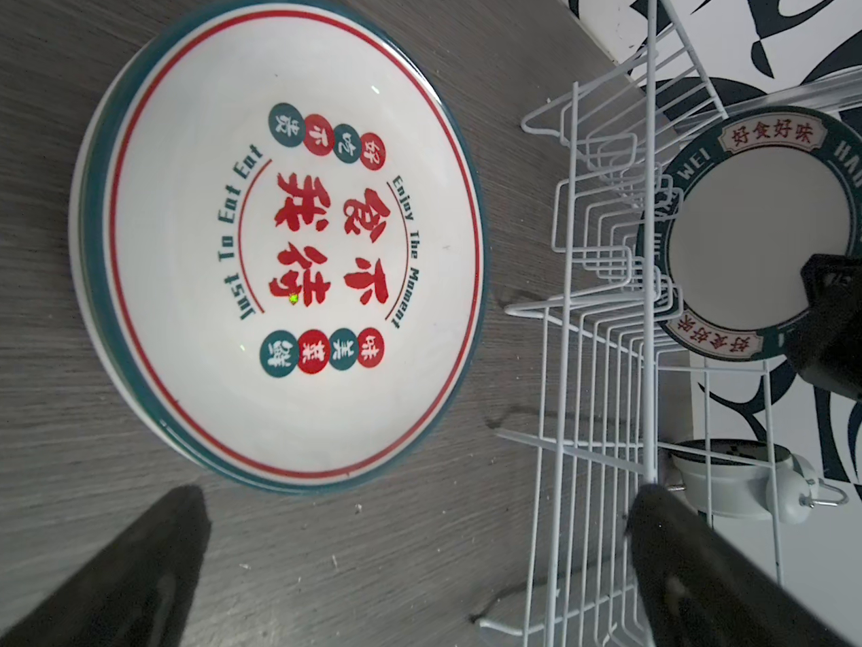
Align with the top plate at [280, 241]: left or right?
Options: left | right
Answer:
left
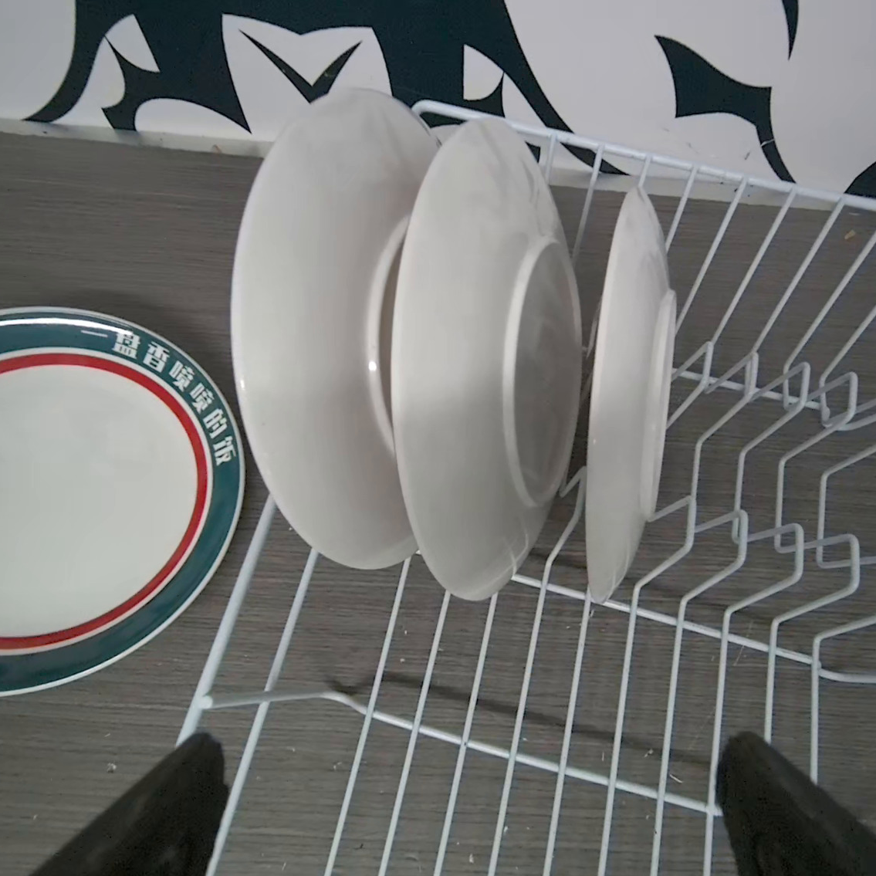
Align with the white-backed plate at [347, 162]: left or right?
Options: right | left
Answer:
left
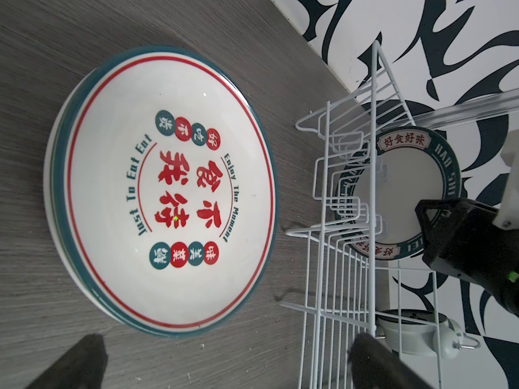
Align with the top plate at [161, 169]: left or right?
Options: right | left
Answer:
left
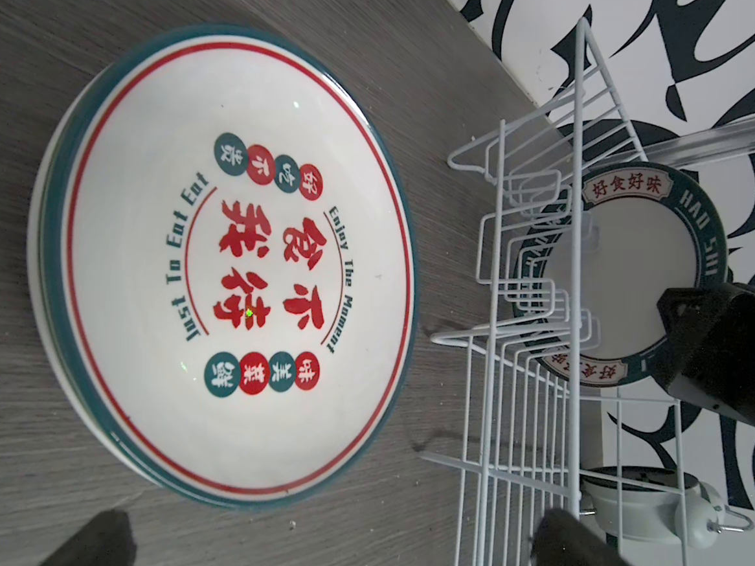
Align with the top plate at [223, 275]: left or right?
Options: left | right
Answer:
left
